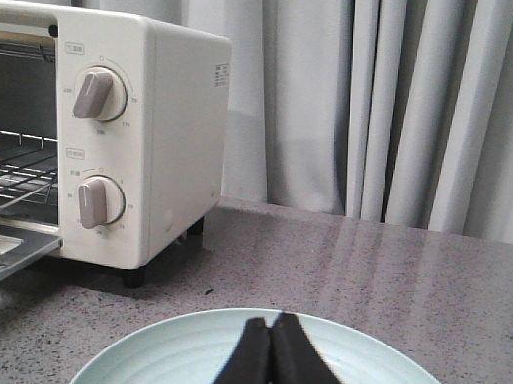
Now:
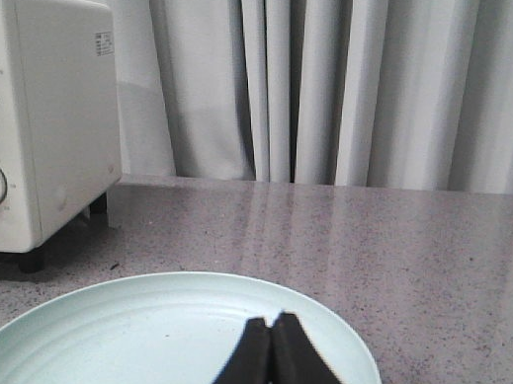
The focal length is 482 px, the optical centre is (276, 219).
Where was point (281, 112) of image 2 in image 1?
[380, 149]
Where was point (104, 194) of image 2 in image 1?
[203, 217]
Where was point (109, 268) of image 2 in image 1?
[203, 293]
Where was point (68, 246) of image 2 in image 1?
[166, 264]
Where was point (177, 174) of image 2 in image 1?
[268, 201]
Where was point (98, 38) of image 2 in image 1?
[218, 69]
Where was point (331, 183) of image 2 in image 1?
[425, 226]
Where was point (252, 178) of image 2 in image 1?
[342, 212]
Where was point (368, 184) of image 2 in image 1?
[464, 232]
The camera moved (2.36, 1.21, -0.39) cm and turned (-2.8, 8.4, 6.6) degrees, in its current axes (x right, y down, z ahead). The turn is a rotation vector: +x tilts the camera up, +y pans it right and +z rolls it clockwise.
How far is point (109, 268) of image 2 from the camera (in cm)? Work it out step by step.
Match in image 1: (203, 293)
Lens distortion: small
With the camera's turn undone = (203, 293) rotated by (2.8, -8.4, -6.6) degrees = (137, 283)
Shift in x = 137 - 109 = 28 px
Pixels from centre = 137 - 276 = -139 px
Depth = (focal length * move right - pixels from centre * move ahead) / shift = (482 * 2.36 - (-139) * (-0.39)) / 28 = (1137.52 - 54.21) / 28 = 1083.31 / 28 = 38.7 cm
